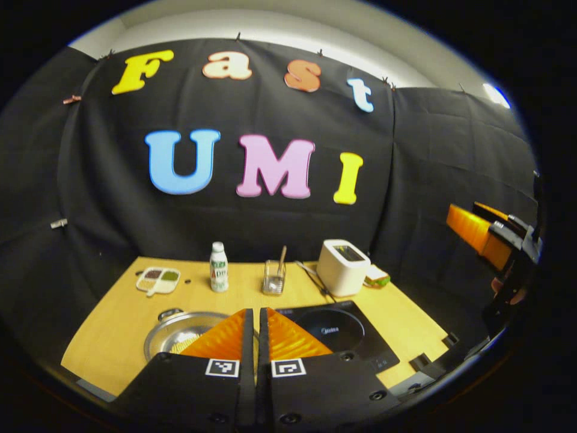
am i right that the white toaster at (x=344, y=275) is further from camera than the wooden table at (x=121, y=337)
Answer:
Yes.
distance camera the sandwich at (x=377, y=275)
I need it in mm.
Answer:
Approx. 705 mm.
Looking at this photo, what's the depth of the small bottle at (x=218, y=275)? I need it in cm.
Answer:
Approx. 60.2 cm.
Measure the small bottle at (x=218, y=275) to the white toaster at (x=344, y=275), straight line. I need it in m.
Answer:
Approx. 0.435 m.
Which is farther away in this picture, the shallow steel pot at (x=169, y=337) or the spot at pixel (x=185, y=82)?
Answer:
The spot at pixel (x=185, y=82).
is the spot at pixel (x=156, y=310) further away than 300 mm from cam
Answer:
Yes.
